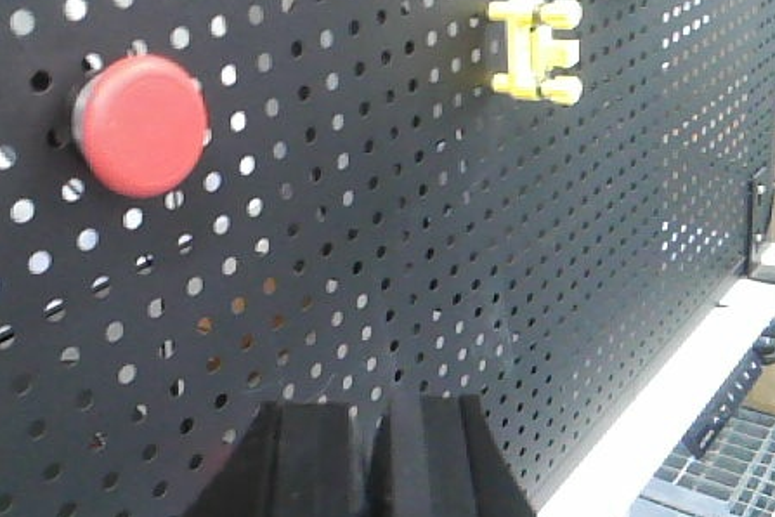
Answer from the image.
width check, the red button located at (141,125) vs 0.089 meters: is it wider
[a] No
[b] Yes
[a] No
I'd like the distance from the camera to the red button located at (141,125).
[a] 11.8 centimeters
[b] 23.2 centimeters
[b] 23.2 centimeters
